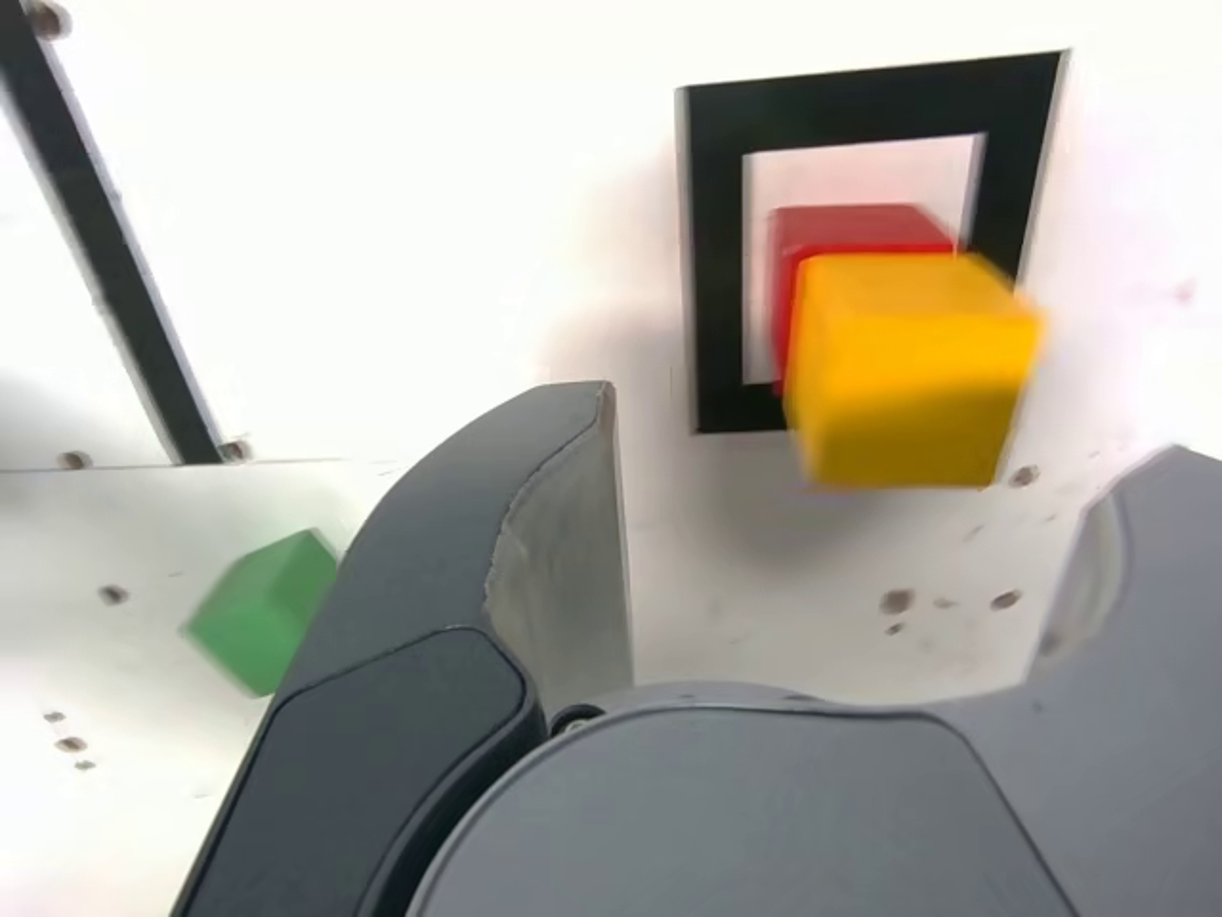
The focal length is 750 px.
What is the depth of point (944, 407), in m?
0.150
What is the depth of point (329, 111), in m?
0.206
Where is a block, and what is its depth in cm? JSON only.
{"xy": [913, 344], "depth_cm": 14.4}
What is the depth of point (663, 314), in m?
0.230
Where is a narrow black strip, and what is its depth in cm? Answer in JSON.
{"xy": [58, 134], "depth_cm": 21.4}
